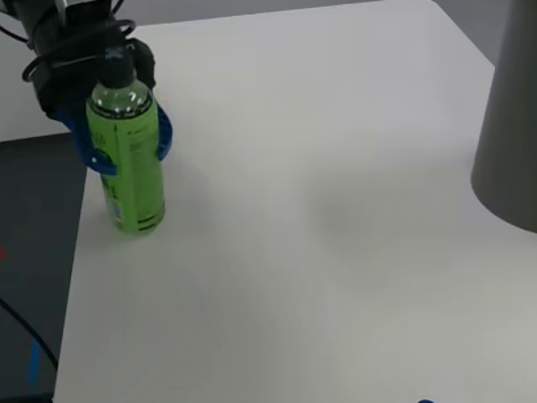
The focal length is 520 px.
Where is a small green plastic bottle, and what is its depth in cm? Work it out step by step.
Position in the image: (120, 116)
Opposite edges: (94, 144), (158, 137)
Apparent size = sqrt((158 - 94)**2 + (144 - 137)**2) = 64 px
True size ~ 5.4 cm
Distance = focal length * true size / apparent size = 520 * 5.4 / 64 = 43.9 cm
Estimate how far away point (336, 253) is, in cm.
49.4
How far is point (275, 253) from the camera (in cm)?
49.4
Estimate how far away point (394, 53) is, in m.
0.755
